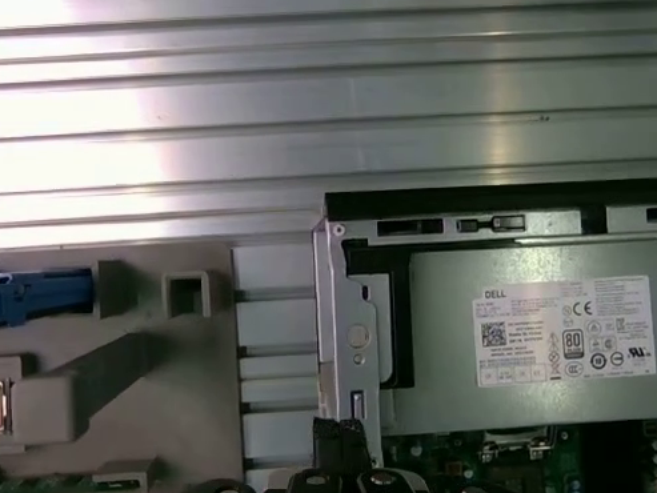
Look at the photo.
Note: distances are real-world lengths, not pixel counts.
Operator: Quick check: how far is point (403,389) from point (40,295)? No need to be exact.
Robot: 0.19 m
Operator: What's the distance to point (40,295) from the camera position? No need to be exact.
Robot: 0.26 m
Operator: Work out how far point (136,168) is from the camera's viewpoint. No need to be exact.
Robot: 0.37 m
Operator: Depth estimate for point (403,389), please. No need to be exact.
Robot: 0.22 m
Operator: Estimate the distance between the camera and point (233,447). No need to be exact.
Robot: 0.37 m
Operator: please estimate depth for point (405,52)
No need to be exact.
Robot: 0.38 m
Operator: Need depth of point (529,136) from the camera. No need to be exact.
Robot: 0.39 m
